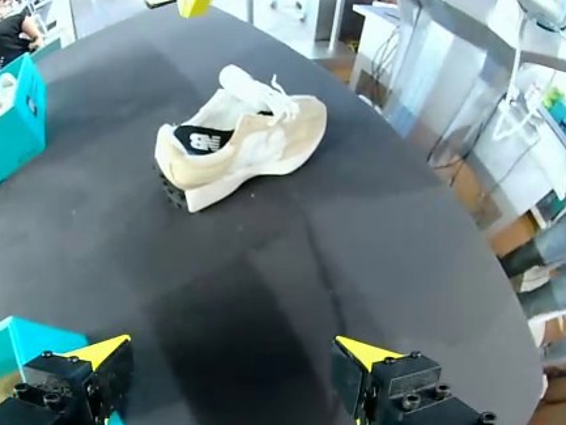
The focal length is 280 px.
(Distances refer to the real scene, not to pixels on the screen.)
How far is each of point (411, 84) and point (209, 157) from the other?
2.228 ft

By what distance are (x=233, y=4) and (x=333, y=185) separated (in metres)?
3.174

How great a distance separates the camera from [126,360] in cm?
7.9

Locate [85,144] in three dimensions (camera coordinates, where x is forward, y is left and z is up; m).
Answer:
(0.424, 0.372, 0.143)

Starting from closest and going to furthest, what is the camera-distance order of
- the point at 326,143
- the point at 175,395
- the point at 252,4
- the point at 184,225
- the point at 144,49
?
the point at 175,395
the point at 184,225
the point at 326,143
the point at 144,49
the point at 252,4

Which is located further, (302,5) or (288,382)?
(302,5)

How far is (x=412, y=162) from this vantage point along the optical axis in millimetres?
481

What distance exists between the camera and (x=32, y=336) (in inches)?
6.41

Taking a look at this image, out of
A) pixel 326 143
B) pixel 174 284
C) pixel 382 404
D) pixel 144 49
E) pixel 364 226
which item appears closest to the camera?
pixel 382 404

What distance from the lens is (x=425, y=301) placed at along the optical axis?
13.93 inches

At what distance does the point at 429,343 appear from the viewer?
32.5 cm

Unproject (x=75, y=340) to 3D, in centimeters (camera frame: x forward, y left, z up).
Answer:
(24.0, 24.9, -15.5)

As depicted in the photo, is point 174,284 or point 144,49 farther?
point 144,49

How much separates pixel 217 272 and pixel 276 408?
0.188 metres

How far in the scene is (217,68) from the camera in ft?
1.856

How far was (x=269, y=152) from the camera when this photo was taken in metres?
0.381

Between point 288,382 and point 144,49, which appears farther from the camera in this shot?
point 144,49

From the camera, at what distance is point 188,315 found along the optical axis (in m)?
0.307

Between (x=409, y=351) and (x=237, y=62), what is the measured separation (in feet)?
2.176

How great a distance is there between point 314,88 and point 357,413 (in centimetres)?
58.5

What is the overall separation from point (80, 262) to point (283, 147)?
0.341 metres

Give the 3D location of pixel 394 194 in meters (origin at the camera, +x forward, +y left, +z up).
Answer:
(0.437, -0.187, 0.033)

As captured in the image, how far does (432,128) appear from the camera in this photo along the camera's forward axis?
75.2cm
